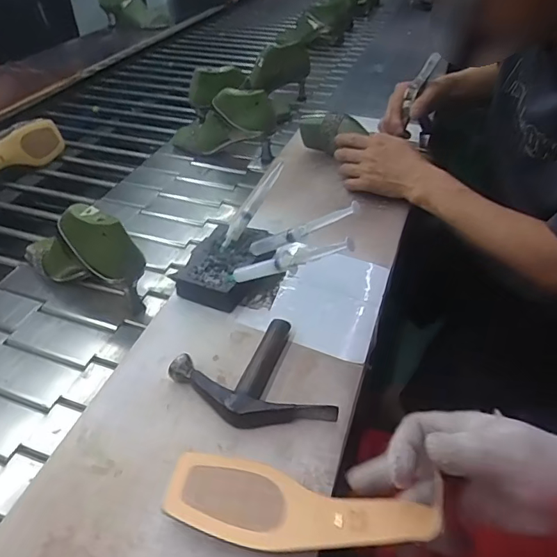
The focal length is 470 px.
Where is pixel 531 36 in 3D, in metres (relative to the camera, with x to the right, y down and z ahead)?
(0.416, -0.398, 0.776)

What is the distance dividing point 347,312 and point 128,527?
32.4cm

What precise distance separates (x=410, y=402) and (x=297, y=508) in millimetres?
583

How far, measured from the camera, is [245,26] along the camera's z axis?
1820 millimetres

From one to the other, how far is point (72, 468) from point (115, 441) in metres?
0.041

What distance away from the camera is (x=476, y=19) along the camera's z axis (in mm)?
808

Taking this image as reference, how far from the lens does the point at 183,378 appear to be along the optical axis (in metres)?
0.479

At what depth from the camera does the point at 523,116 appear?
0.757m

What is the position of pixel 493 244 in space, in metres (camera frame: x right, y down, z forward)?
(0.298, -0.046, 0.653)

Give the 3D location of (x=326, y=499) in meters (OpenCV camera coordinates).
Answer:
(0.040, 0.182, 0.388)

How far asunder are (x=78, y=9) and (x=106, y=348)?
2189 mm

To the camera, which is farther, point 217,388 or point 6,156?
point 6,156

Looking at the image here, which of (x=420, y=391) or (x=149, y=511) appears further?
(x=420, y=391)

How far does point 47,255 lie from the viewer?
0.659 m

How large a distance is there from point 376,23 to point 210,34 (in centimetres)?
64.5

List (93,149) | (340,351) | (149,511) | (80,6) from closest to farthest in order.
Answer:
(149,511) → (340,351) → (93,149) → (80,6)

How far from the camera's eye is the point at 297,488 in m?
0.400

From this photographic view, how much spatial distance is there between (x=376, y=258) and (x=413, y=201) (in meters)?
0.129

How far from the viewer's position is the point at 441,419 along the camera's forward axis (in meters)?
0.383

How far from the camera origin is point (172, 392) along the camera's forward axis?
0.484 m

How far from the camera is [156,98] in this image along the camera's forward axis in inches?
50.08

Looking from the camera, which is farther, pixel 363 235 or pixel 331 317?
pixel 363 235

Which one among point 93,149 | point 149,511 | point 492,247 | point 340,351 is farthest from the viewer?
point 93,149
